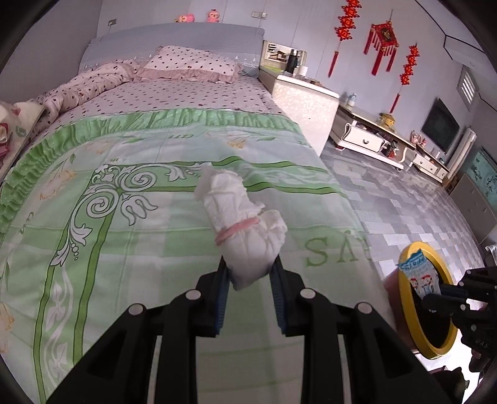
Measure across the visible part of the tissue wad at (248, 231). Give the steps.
Actual size ≈ 6.8 cm
Opposite edges: (222, 169), (267, 273)
Size in pixels = sqrt((267 - 222)^2 + (273 - 169)^2) = 113 px
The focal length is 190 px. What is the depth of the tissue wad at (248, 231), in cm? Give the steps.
Distance from the camera = focal length * actual size / size in pixels = 190 * 6.8 / 113 = 11.4 cm
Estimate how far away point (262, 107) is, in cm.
74.9
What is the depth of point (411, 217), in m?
1.320
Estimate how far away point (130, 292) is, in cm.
18.5
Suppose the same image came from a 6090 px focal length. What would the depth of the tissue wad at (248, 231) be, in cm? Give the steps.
Distance from the camera = focal length * actual size / size in pixels = 6090 * 6.8 / 113 = 366.5 cm
